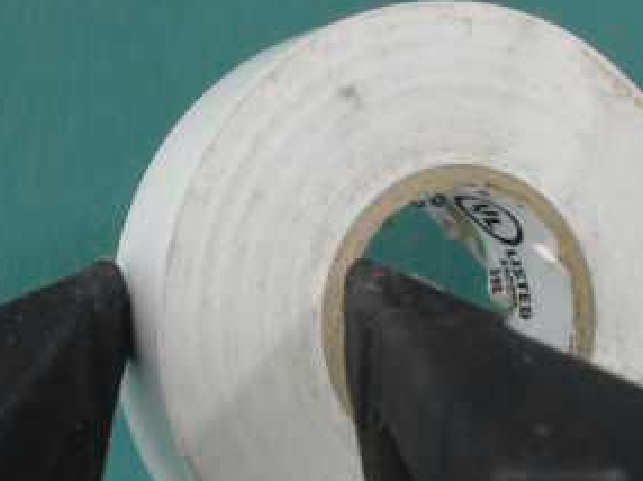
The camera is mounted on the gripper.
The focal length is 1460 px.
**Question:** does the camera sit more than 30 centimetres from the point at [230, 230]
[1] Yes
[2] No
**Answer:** [2]

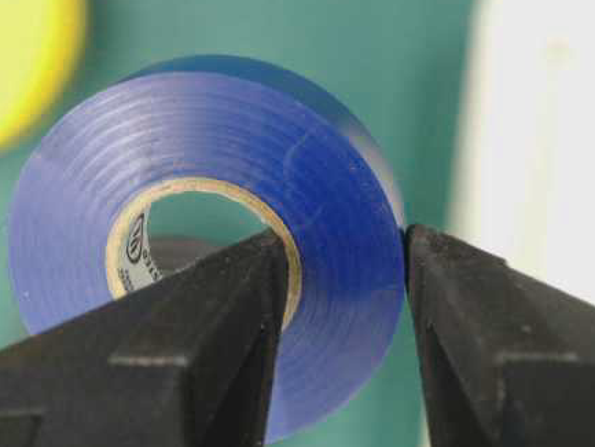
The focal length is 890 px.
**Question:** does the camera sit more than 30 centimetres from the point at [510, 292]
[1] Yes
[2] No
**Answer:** [2]

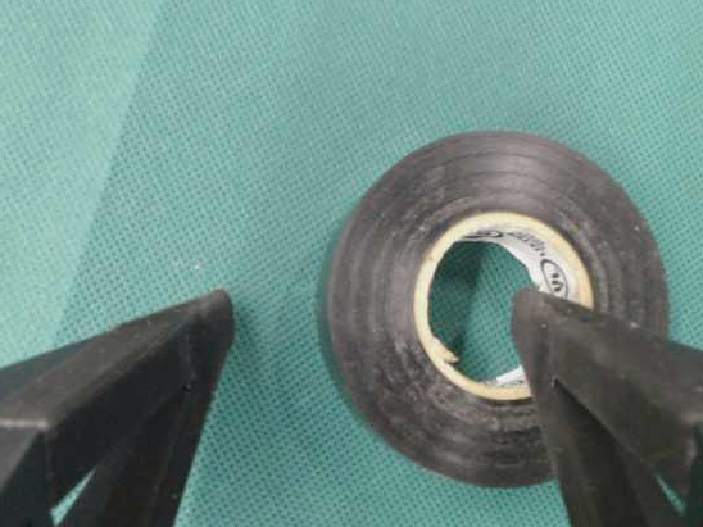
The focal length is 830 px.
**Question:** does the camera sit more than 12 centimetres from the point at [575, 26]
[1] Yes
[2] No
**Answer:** [1]

